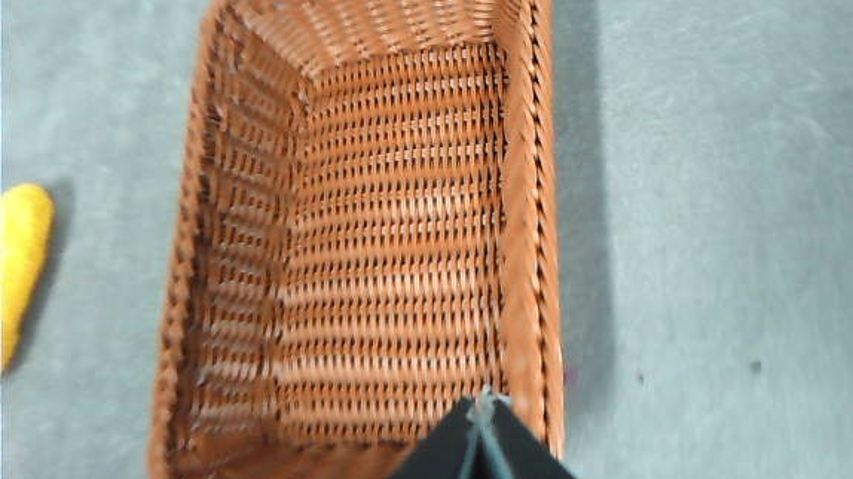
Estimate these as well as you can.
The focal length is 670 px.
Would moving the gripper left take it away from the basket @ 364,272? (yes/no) no
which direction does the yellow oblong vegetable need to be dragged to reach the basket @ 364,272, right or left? right
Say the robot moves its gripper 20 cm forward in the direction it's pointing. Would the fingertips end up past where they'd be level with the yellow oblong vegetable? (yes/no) no
